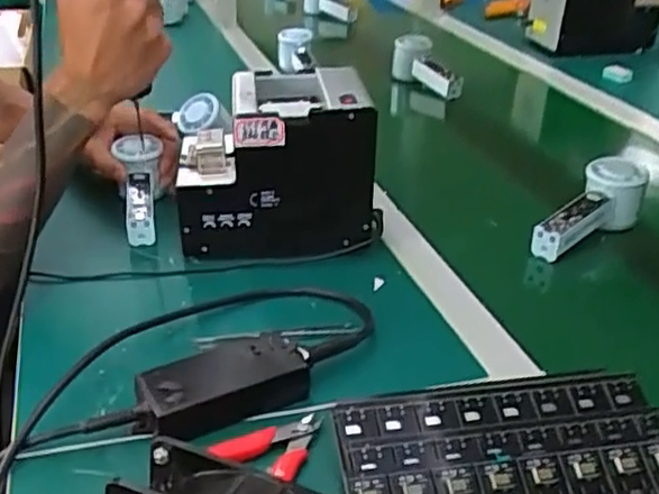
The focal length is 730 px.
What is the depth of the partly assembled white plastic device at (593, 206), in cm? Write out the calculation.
Edge pixels: (635, 162), (549, 263)
Real size ≈ 13.4 cm
Apparent size = sqrt((635 - 549)^2 + (263 - 162)^2) = 133 px
Distance = focal length * real size / apparent size = 730 * 13.4 / 133 = 73.5 cm
